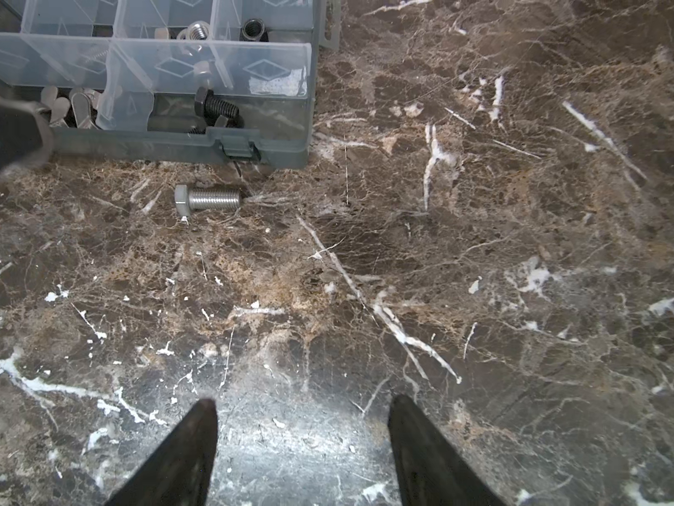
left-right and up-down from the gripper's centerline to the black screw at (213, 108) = 3 inches to the left, then 3 inches up
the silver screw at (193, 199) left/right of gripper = left
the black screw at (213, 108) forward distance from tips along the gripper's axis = 8 inches
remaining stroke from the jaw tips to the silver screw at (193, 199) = 6 inches
